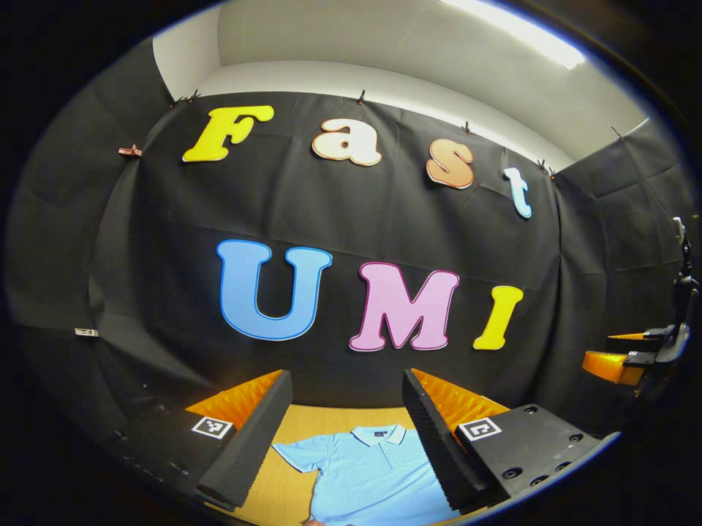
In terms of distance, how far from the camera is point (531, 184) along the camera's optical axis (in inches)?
30.76

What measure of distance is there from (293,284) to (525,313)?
2.878ft

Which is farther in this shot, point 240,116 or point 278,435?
point 240,116

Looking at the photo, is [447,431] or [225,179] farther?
[225,179]

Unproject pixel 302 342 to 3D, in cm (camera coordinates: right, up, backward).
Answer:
(-14.5, -27.0, -64.9)

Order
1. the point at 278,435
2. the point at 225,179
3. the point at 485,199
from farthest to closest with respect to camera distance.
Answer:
1. the point at 485,199
2. the point at 225,179
3. the point at 278,435

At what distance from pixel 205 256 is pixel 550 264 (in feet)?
4.256

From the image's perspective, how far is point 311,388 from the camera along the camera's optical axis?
2.165 ft

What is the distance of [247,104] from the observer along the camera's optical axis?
69.3 cm

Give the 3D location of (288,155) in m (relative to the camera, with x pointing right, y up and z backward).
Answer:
(-0.208, 0.409, -0.684)

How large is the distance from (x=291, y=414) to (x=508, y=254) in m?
1.013

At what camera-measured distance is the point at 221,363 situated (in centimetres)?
60.2

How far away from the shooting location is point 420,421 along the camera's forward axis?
89mm

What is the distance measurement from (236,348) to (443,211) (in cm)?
83.5

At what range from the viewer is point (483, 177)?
2.500 ft

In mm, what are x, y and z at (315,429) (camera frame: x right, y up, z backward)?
(-110, -582, -539)

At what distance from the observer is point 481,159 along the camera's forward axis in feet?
2.547

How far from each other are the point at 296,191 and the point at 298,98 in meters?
0.534

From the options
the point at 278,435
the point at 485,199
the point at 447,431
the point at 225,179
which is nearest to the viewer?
the point at 447,431

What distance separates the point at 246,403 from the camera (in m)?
0.090

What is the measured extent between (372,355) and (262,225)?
560mm

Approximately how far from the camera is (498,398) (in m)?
0.705

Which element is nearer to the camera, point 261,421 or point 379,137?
point 261,421
